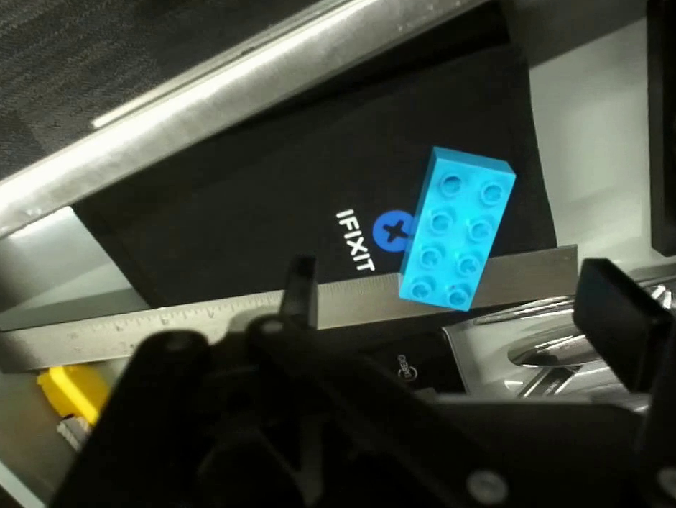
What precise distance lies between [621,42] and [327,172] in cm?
14.5

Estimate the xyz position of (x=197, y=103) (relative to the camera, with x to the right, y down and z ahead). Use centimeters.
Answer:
(-4.7, -5.1, 18.1)

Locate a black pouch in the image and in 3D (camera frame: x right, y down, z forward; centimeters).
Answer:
(251,190), at (-3.7, -2.8, 23.0)

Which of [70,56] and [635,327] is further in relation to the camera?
[70,56]

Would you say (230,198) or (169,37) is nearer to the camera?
(230,198)

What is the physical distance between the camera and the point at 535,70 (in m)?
0.243

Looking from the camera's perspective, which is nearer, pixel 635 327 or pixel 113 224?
pixel 635 327

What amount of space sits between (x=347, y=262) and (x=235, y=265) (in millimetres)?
52

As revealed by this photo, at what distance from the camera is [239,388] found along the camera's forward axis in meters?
0.114

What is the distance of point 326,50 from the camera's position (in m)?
0.171

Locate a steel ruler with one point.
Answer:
[167, 321]

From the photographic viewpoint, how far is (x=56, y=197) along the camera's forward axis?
200 mm

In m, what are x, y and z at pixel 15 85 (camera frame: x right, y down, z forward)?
(-0.665, -0.348, 1.111)

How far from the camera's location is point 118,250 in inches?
9.60

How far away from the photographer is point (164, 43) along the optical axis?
106.7 cm

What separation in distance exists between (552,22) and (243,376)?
209mm

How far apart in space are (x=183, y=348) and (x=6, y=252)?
0.706 feet

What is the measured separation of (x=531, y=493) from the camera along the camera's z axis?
0.242ft

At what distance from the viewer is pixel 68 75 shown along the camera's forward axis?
3.613ft
